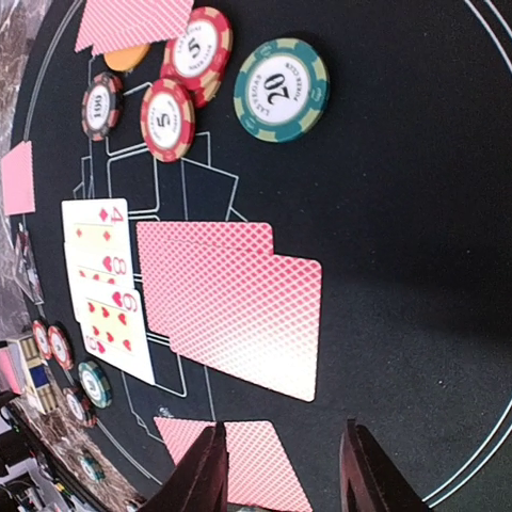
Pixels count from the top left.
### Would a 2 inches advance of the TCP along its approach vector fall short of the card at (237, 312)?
yes

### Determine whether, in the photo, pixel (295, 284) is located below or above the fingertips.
above

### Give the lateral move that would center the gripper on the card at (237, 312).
0.8 inches to the left

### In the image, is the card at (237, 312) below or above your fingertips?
above

